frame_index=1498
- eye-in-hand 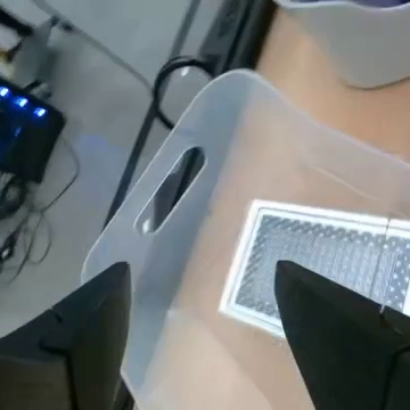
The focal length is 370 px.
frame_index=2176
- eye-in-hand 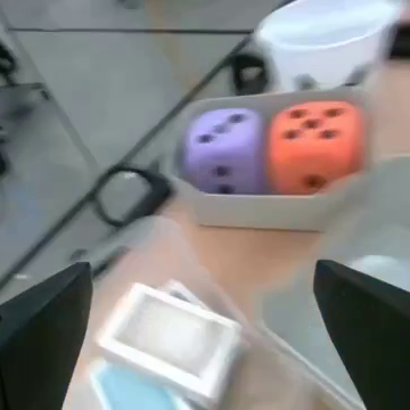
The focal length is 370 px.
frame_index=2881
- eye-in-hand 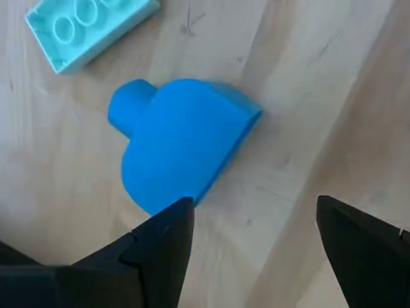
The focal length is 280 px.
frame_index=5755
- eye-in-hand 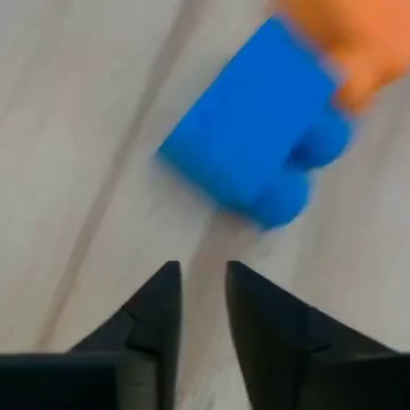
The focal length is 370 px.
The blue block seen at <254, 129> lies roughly 6.0 centimetres from the fingertips.
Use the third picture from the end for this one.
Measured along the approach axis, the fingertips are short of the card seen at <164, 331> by 13.6 centimetres.
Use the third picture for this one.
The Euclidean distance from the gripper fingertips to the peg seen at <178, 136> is 4.4 centimetres.
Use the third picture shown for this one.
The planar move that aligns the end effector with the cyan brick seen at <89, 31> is 8.4 centimetres left and 6.8 centimetres up.
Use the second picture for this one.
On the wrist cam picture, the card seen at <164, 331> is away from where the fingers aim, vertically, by 13.0 centimetres down.
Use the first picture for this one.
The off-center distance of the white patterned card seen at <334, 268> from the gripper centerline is 7.3 centimetres right.
